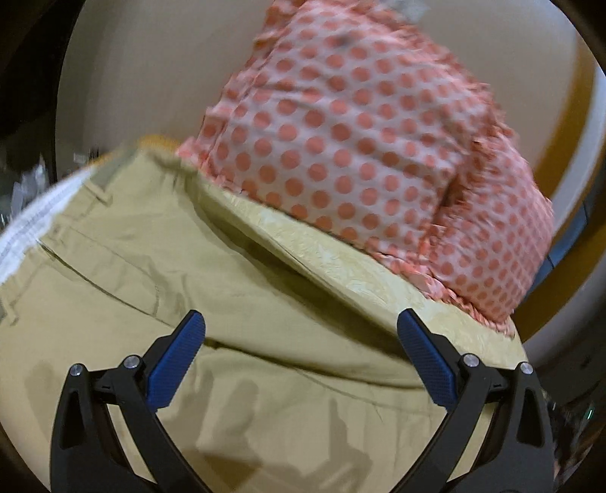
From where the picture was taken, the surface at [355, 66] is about 27.2 centimeters away.
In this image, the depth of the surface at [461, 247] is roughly 40.4 centimeters.
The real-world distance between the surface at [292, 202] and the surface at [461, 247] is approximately 35.9 centimeters.
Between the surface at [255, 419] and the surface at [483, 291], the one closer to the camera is the surface at [255, 419].
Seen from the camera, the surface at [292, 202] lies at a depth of 35.8 centimeters.
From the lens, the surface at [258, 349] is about 17.3 centimeters away.
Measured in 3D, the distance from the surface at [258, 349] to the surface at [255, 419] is 5.8 centimeters.
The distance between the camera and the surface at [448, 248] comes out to 42.1 centimeters.
